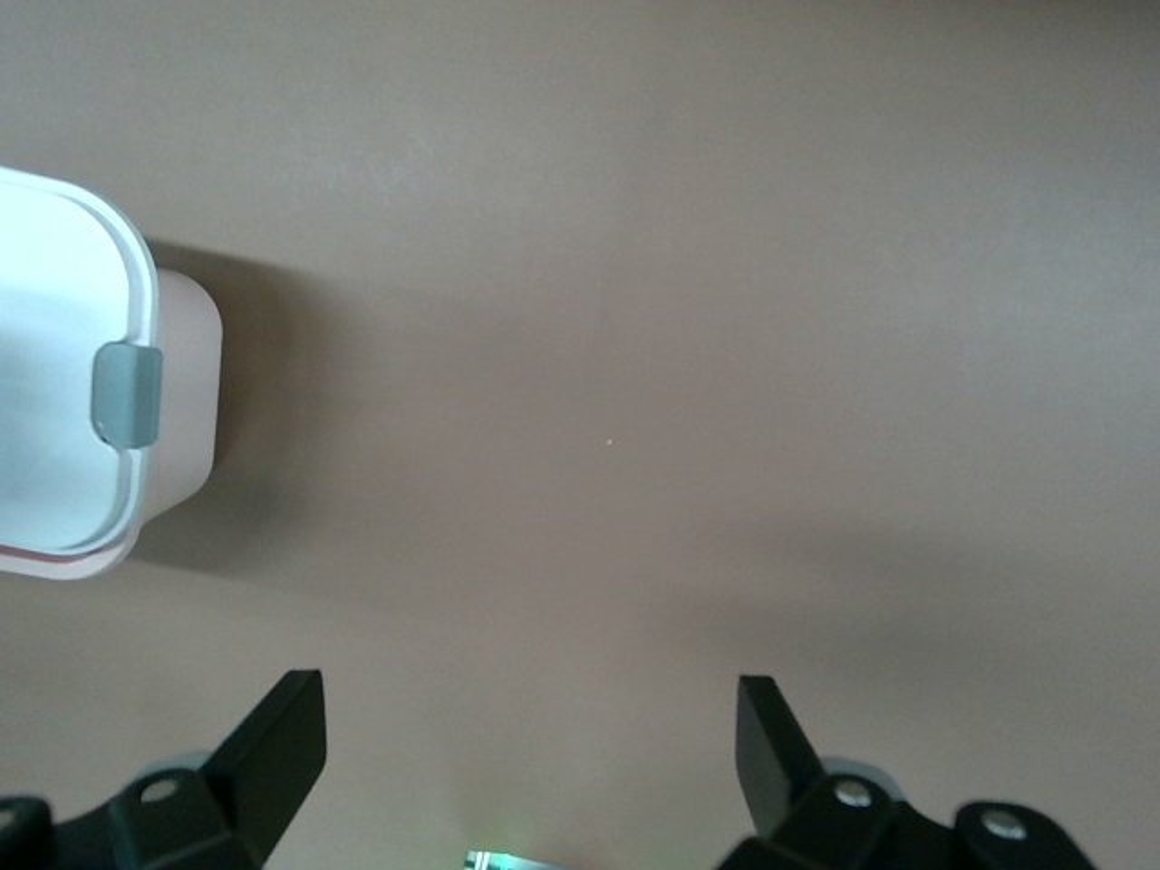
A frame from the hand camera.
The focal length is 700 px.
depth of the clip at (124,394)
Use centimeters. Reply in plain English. The clip at (124,394) sits 42.8 cm from the camera.
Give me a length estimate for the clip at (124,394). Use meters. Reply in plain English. The real-world length of the clip at (124,394) comes to approximately 0.067 m.
